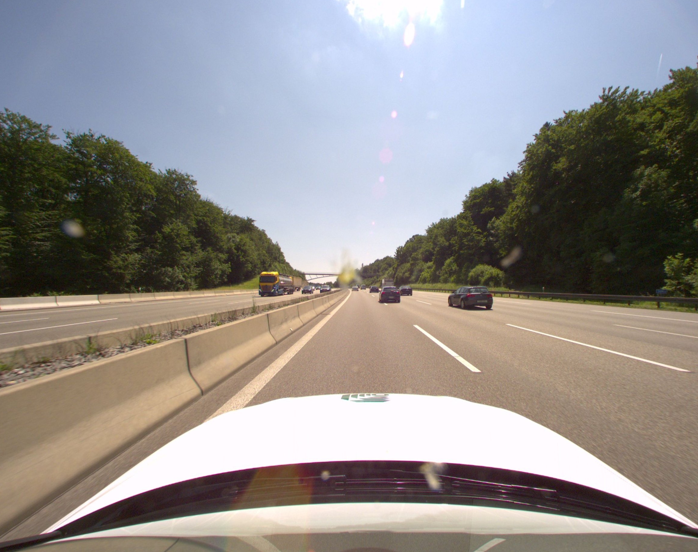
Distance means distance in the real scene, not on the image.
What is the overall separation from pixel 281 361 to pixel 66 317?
5.08 meters

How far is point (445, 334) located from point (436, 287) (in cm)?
7244

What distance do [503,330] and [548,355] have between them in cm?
346

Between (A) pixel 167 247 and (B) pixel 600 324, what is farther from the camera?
(A) pixel 167 247

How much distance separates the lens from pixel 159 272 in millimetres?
55274

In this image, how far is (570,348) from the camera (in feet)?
21.5

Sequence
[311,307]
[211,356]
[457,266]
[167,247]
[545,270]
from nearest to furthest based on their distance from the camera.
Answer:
[211,356], [311,307], [545,270], [167,247], [457,266]

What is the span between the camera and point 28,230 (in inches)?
2156

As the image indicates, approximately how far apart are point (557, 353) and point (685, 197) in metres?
42.7

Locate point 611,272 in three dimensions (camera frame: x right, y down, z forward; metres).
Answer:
(28.19, -0.35, 30.22)

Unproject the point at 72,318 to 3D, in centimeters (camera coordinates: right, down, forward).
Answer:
(-629, 97, 696)

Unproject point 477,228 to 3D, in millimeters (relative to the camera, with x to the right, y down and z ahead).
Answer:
(31916, -11412, 71211)

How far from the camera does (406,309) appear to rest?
17997mm

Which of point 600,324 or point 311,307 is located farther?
point 311,307

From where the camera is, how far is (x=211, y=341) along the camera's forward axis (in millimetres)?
4820

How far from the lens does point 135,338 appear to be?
17.4 feet

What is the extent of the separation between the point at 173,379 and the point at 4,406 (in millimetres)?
1774

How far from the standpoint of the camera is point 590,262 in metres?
35.6

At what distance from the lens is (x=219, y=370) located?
15.6 feet

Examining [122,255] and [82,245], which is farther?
[122,255]

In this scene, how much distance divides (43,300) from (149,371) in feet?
16.4

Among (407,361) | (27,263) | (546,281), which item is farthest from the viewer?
(546,281)

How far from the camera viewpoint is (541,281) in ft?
166
